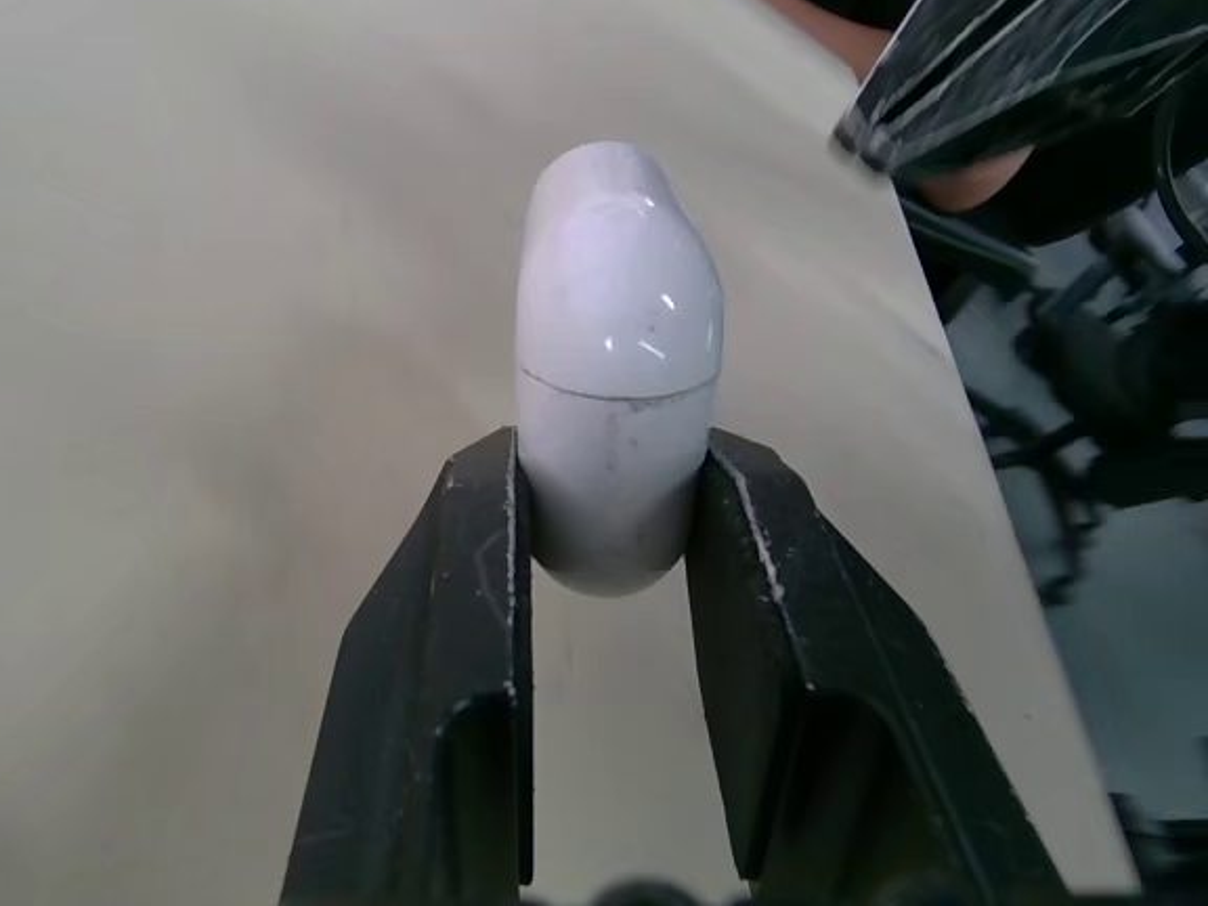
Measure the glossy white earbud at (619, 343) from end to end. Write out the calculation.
Actual span ≈ 4.8 cm
Edges: (619, 143), (619, 592)
Apparent span = 592 - 143 = 449 px
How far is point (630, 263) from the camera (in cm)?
7.4
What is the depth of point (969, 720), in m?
0.060
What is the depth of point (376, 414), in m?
0.131
